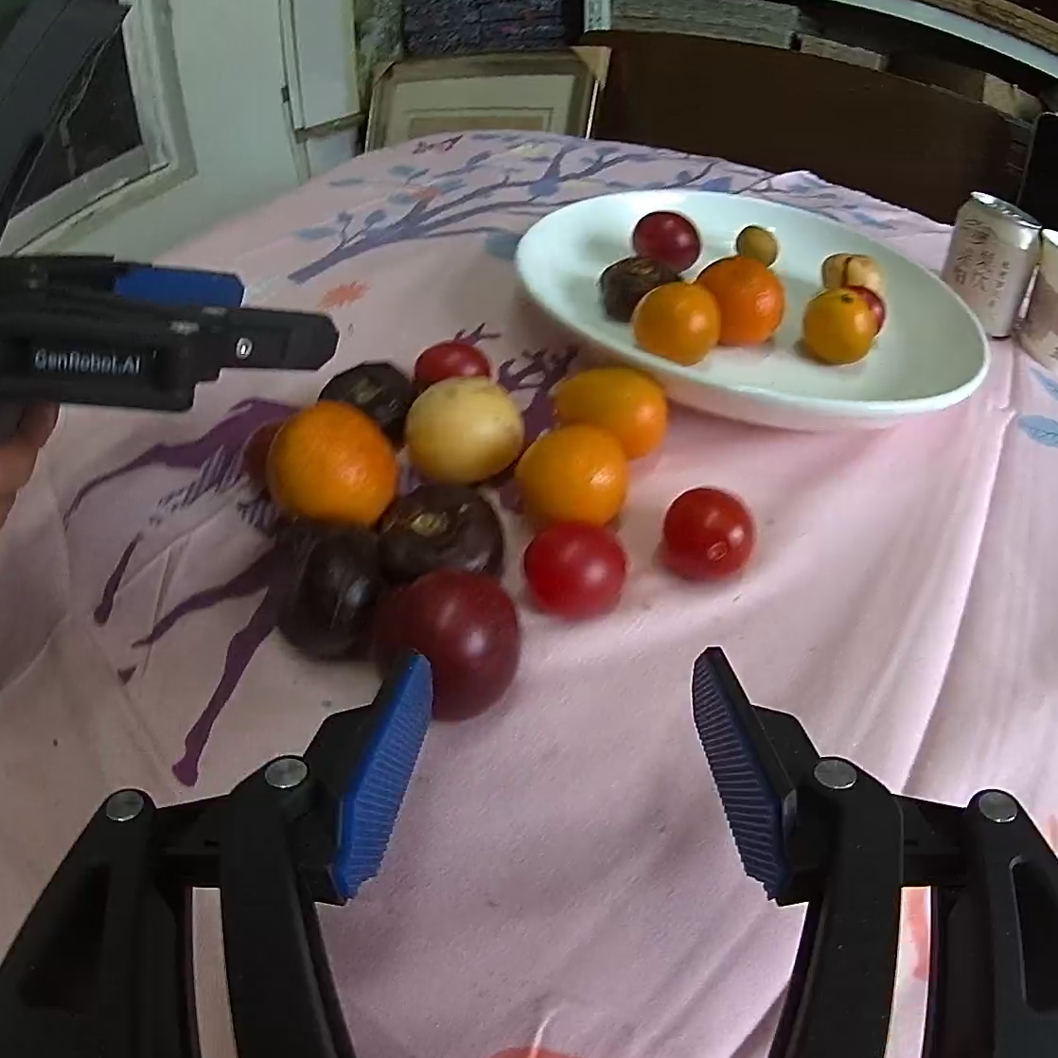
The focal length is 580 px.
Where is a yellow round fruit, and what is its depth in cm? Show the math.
Location: (463, 434)
Opposite edges: (405, 431), (523, 431)
Size in pixels = 523 − 405 = 118 px
Actual size ≈ 4.2 cm
Distance = focal length × actual size ÷ size in pixels = 580 × 4.2 ÷ 118 = 20.6 cm
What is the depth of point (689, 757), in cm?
14.4
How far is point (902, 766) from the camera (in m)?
0.135
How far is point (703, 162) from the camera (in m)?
0.495
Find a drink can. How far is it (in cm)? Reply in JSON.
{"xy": [994, 246], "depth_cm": 26.4}
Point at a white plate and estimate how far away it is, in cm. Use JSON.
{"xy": [925, 361], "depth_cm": 25.4}
